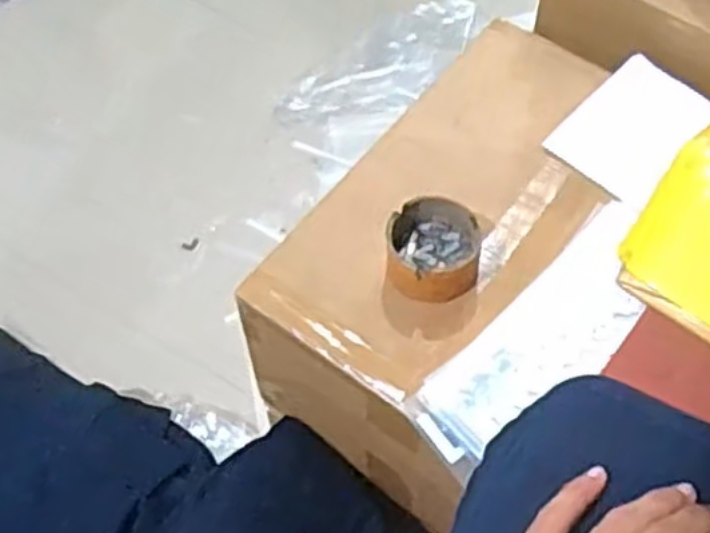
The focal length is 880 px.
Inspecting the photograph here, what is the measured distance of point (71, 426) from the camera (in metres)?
1.265

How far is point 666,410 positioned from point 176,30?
5.017 ft

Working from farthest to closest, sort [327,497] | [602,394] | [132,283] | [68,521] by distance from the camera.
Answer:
1. [132,283]
2. [68,521]
3. [327,497]
4. [602,394]

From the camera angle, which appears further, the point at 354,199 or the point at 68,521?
the point at 68,521

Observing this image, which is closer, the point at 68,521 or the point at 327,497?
the point at 327,497

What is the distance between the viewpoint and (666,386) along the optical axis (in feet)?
1.508

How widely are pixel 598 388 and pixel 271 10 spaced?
150.1 centimetres

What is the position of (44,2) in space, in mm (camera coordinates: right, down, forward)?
(-567, -489, 1674)

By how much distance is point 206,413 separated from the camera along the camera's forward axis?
1.211 m

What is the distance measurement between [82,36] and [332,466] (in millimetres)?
1155

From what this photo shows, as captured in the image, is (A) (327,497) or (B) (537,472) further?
(A) (327,497)

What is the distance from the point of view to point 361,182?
823 millimetres

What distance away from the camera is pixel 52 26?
66.36 inches

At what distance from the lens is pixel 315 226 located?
80.4 centimetres

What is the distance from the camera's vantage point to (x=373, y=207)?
31.64 inches

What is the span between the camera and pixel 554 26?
912 mm

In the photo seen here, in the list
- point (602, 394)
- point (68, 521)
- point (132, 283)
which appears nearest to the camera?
point (602, 394)

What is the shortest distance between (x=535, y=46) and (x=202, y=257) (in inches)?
27.73

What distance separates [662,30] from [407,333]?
0.402 meters

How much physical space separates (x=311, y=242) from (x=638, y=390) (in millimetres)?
390

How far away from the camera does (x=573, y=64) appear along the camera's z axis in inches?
35.33

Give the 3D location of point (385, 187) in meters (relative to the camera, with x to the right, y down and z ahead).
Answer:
(0.029, -0.073, 0.813)

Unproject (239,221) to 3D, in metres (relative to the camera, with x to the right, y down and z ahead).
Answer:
(-0.182, -0.074, 1.437)
